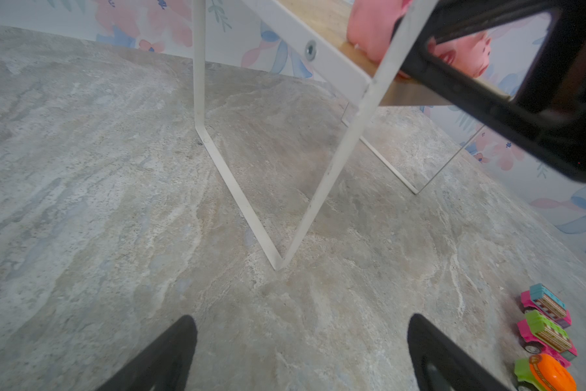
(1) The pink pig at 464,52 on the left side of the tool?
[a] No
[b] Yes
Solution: [a] No
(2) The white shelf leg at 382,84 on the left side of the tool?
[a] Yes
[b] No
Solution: [b] No
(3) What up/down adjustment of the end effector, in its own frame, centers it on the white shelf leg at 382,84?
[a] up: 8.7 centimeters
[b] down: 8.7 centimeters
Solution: [a] up: 8.7 centimeters
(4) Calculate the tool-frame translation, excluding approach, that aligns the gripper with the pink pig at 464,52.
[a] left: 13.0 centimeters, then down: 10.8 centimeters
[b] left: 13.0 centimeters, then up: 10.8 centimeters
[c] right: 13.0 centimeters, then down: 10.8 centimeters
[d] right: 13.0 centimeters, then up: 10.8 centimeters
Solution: [d] right: 13.0 centimeters, then up: 10.8 centimeters
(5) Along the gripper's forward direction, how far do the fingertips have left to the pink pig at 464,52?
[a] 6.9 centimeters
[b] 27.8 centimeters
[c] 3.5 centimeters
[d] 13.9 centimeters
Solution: [d] 13.9 centimeters
